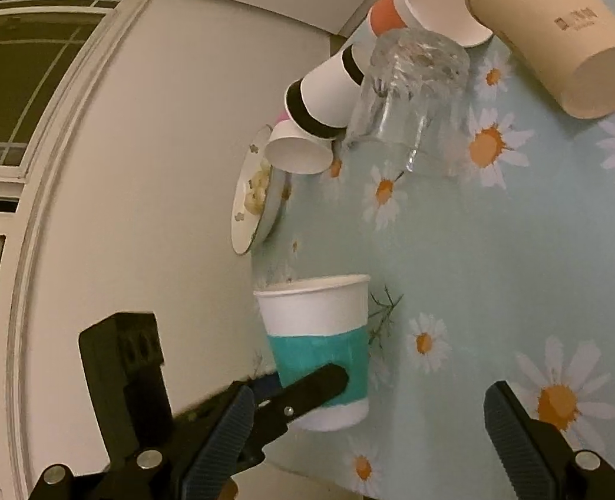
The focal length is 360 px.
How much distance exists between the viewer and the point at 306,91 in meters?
0.320

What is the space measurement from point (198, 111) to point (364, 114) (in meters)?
0.958

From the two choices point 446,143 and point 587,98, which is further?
point 446,143

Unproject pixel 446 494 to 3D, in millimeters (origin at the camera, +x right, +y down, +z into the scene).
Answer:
(84, 155, 179)

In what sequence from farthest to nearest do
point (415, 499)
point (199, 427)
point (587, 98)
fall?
point (415, 499) > point (587, 98) > point (199, 427)

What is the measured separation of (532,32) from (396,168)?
173mm

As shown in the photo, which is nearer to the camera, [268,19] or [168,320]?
[168,320]

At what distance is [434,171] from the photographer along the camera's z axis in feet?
0.793

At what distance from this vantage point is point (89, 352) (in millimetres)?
170

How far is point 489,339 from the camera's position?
17.9cm

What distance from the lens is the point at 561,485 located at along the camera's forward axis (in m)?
0.051

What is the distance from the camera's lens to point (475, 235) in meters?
0.201

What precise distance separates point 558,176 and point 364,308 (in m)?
0.138

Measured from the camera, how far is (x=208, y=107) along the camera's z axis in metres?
1.048

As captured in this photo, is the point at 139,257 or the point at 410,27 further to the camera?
the point at 139,257

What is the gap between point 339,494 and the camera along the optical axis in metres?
0.761

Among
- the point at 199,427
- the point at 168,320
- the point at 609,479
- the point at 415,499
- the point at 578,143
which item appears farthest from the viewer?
the point at 168,320

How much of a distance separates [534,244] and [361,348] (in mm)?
119

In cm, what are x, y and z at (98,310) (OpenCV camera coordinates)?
(-47.7, 11.8, 71.2)

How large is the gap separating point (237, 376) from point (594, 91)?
83.3 cm

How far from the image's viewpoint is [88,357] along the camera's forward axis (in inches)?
6.67

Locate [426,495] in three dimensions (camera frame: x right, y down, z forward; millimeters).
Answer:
(76, 166, 194)

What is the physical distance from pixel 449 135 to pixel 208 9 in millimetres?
1458
